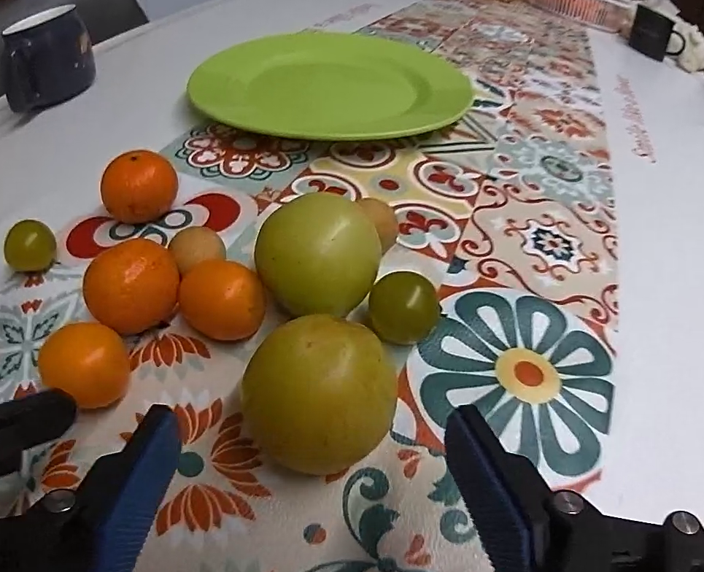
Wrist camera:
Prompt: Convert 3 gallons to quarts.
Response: 3 gallons is equal to 12 quarts.

Prompt: Is the spot at (271, 553) farther from the camera than the black mug @ (657, 33)? Yes or no?
Response: no

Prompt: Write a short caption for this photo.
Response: Assorted round orange, green and tan fruits are scattered on a colourful patterned table runner, with a plate and mugs behind them.

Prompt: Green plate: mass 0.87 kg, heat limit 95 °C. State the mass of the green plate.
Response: The green plate has a mass of 0.87 kg.

Prompt: Say the depth of the spot at (468, 553). [cm]
Response: approx. 12.6 cm

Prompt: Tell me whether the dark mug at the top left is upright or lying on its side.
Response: The mug is standing upright.

Prompt: Work out which of the spot at (223, 164) and the spot at (97, 565) is closer to the camera.
Response: the spot at (97, 565)

Prompt: Please tell me the depth of the dark blue mug @ (48, 56) as seen from the camera. [cm]
Response: approx. 29.2 cm

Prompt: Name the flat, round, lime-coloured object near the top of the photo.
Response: A green plate

